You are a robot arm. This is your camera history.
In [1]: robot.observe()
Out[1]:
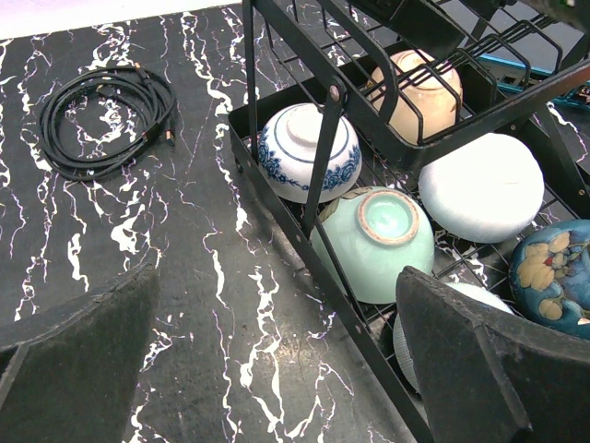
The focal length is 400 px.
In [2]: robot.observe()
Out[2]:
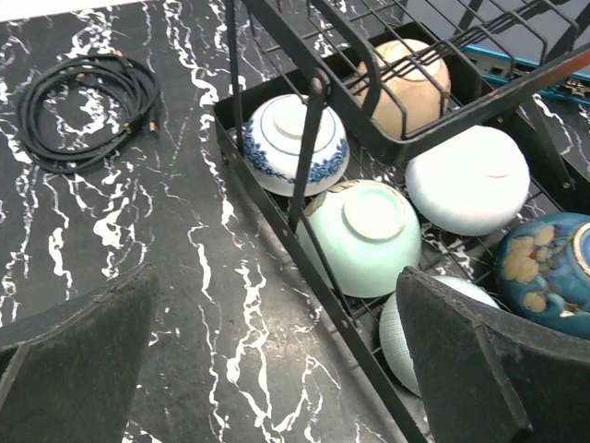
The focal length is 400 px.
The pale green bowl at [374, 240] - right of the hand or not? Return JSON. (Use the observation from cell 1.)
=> {"value": true}
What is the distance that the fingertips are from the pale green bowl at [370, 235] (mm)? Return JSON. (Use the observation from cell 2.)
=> {"value_mm": 196}
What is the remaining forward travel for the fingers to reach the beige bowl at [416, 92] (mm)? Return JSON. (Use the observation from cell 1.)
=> {"value_mm": 284}
